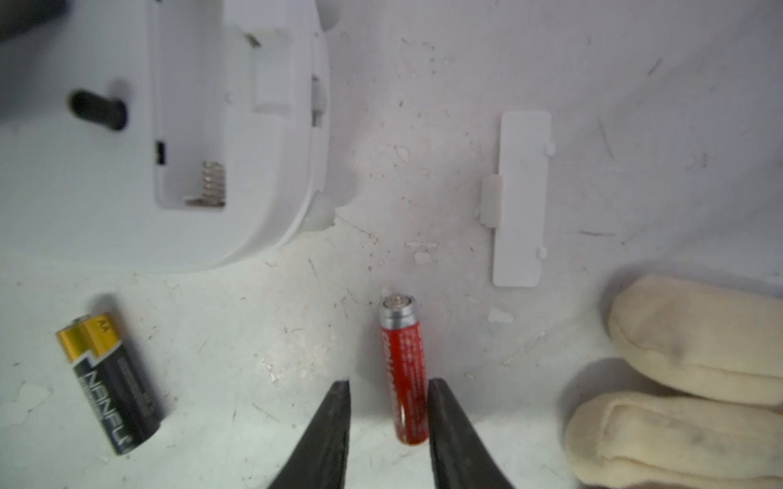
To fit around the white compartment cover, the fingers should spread 2.4 centimeters.
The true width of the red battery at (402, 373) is 1.3 centimeters.
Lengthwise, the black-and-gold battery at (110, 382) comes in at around 4.9 centimeters.
